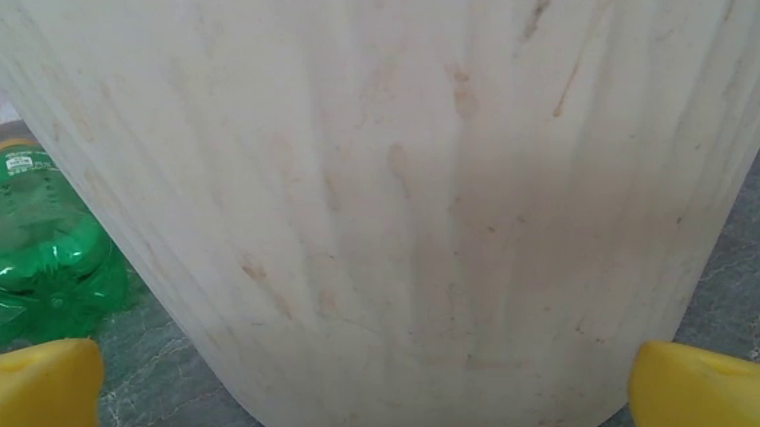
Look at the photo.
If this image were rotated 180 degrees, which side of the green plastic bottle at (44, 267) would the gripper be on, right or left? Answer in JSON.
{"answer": "left"}
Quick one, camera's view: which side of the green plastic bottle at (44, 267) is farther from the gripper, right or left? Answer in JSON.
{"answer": "left"}
